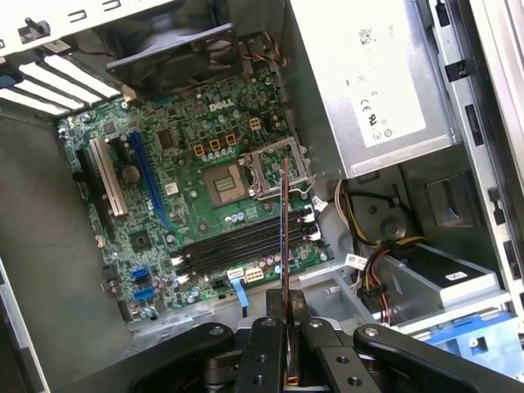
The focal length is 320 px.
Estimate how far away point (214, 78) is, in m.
0.30
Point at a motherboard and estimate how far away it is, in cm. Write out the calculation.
Location: (177, 173)
Opposite edges: (91, 221), (307, 159)
Size in the image = sqrt((307 - 91)^2 + (221 - 159)^2) = 225 px
True size: about 24.9 cm
Depth = focal length * true size / size in the image = 320 * 24.9 / 225 = 35.4 cm
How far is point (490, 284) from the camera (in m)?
0.22
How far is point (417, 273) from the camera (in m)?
0.26
